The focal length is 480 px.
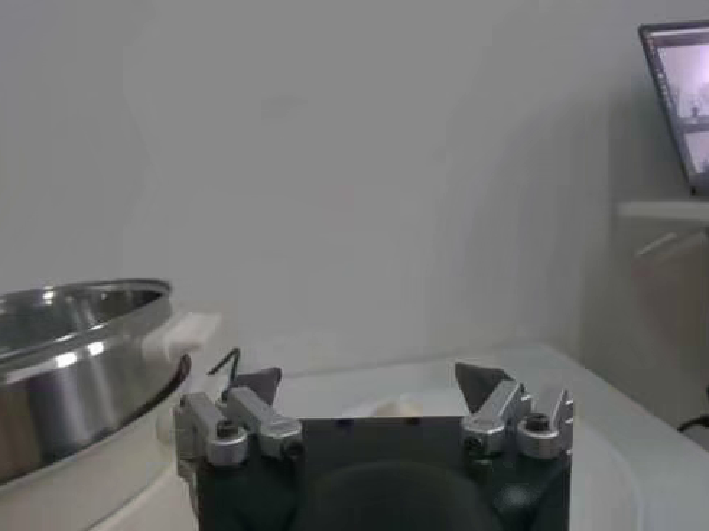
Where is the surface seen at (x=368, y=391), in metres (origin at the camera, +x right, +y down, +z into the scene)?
(0.021, 0.181, 0.683)

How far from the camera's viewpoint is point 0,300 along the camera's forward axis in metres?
0.486

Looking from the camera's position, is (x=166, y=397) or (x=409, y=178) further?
(x=409, y=178)

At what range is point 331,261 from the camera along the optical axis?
2.475 feet

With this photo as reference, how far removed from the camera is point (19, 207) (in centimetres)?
67.2

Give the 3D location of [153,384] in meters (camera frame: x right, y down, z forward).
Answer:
(-0.155, 0.092, 0.368)

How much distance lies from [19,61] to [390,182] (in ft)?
1.717

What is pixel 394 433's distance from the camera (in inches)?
6.14

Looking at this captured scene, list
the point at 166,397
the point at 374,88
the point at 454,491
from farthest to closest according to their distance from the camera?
the point at 374,88 → the point at 166,397 → the point at 454,491

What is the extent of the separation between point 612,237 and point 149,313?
732mm

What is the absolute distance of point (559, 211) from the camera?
2.553 feet

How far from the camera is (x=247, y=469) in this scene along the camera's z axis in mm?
141

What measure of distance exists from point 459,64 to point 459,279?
0.331 m

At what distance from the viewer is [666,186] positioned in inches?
30.98

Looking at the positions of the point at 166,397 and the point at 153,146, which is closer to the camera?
the point at 166,397

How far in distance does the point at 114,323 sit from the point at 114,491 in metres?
0.119

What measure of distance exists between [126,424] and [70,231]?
0.462 meters

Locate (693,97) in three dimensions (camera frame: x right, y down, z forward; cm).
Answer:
(47.8, -23.6, 66.6)

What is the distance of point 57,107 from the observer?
2.117 feet

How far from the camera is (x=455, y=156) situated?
2.442 ft

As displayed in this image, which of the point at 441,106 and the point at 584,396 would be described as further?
the point at 441,106

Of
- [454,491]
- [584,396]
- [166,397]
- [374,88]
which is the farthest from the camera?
[374,88]
